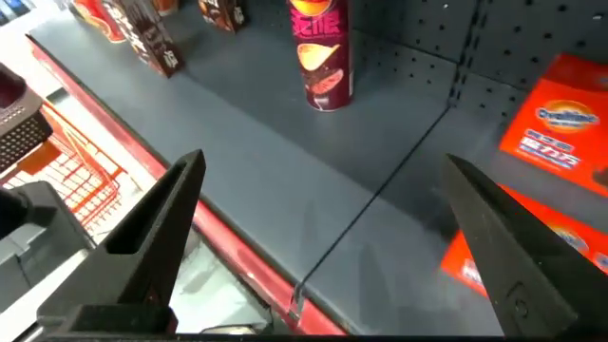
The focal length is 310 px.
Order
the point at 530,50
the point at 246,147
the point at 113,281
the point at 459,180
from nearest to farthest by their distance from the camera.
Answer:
the point at 113,281 < the point at 459,180 < the point at 530,50 < the point at 246,147

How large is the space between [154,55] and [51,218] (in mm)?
296

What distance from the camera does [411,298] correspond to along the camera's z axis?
269 mm

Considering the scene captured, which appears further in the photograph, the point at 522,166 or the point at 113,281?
the point at 522,166

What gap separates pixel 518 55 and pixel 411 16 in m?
0.109

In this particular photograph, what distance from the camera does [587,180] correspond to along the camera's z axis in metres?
0.286

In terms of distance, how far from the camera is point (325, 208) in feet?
1.082

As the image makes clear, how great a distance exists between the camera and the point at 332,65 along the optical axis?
13.32 inches

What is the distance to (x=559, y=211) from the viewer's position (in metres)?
0.283

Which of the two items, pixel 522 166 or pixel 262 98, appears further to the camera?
pixel 262 98

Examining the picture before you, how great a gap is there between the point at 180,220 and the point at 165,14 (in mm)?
628

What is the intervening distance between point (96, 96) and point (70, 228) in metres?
0.215

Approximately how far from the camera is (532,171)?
30.8 centimetres

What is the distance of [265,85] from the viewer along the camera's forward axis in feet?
1.470

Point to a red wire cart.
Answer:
(57, 180)

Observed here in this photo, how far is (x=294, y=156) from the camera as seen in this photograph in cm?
37.6

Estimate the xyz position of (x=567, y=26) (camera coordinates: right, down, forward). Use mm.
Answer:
(204, -112, 245)

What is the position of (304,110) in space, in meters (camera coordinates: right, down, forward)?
(0.000, -0.077, 0.412)
